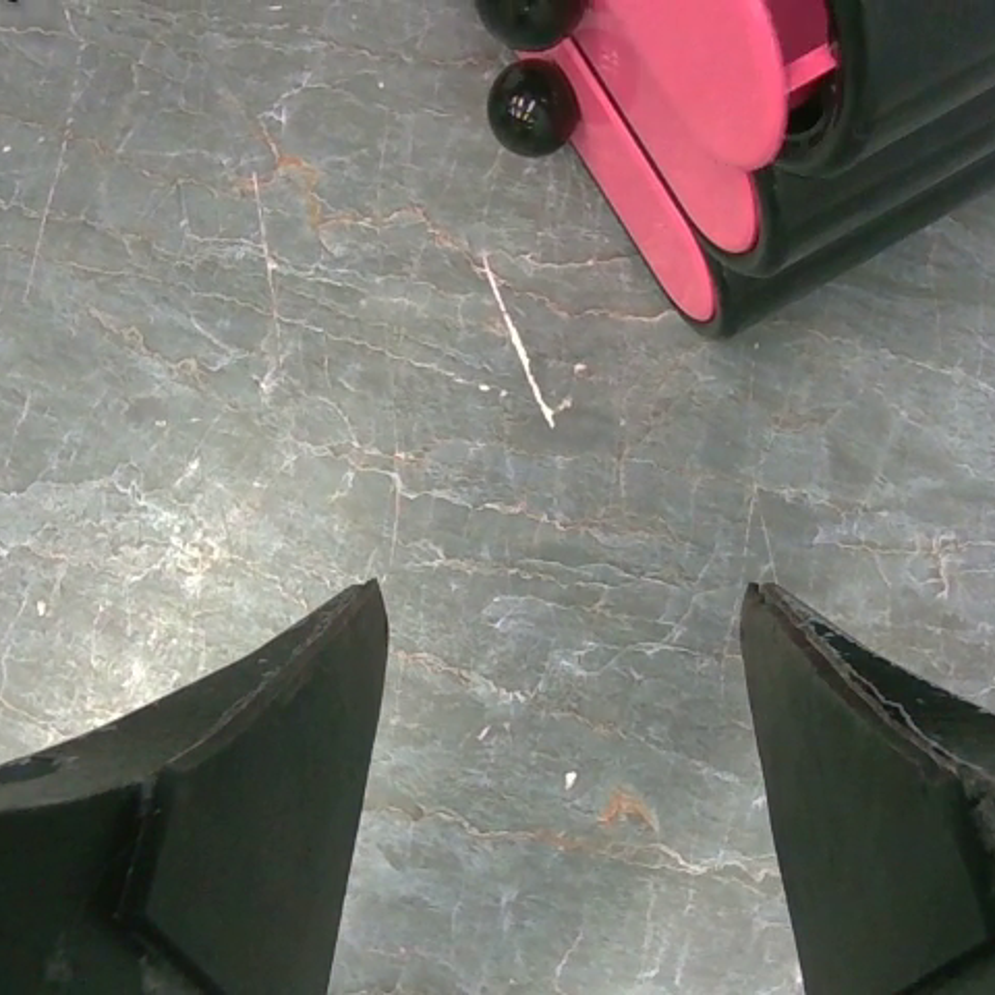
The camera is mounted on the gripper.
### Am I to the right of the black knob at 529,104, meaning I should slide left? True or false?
True.

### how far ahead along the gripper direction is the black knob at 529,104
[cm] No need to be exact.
20

